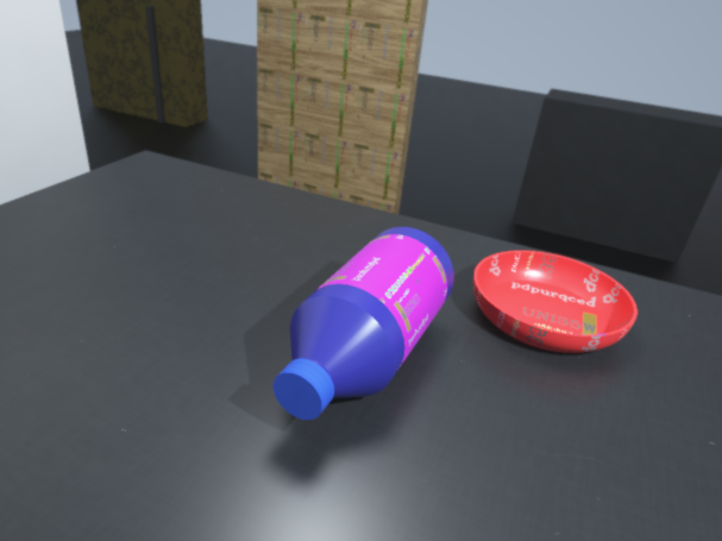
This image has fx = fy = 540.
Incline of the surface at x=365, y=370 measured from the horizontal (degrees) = 81
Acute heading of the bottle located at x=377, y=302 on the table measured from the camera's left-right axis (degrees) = 64
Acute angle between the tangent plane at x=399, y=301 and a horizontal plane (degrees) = 41
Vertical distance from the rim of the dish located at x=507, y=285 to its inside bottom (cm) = 2.2
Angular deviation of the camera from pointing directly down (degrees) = 60
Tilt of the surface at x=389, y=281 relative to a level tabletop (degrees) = 20
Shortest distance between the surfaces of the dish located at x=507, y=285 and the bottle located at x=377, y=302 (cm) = 2.5
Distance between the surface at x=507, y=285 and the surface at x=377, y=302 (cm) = 19.1
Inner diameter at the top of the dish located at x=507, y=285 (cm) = 11.6
